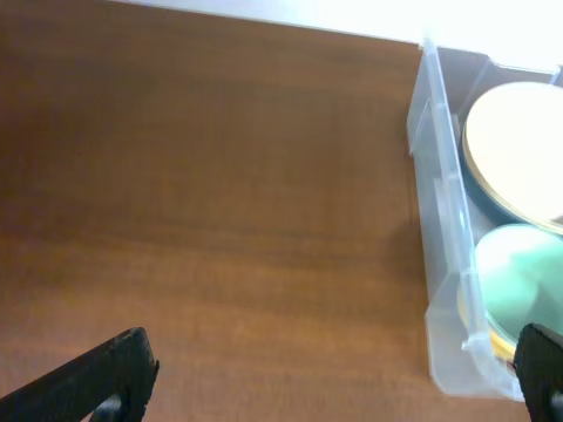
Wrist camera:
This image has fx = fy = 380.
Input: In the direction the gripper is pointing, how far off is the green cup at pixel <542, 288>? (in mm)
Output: ~235 millimetres
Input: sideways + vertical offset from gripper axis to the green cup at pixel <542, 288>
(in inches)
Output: right 8.0 inches, down 6.4 inches
